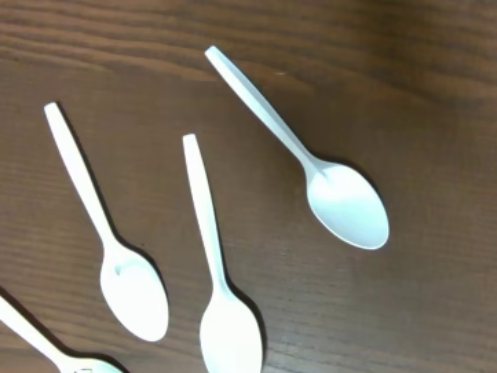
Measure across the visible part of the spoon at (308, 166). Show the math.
Physical size: about 14.0 cm
Opposite edges: (229, 86), (384, 242)
Apparent size = sqrt((384 - 229)^2 + (242 - 86)^2) = 220 px
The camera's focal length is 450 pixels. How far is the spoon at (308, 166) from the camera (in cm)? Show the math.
Distance = focal length * physical size / apparent size = 450 * 14.0 / 220 = 28.6 cm
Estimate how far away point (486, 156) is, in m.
0.278
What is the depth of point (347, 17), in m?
0.284
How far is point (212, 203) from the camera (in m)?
0.285
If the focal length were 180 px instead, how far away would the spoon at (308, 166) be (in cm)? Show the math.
Distance = focal length * physical size / apparent size = 180 * 14.0 / 220 = 11.5 cm
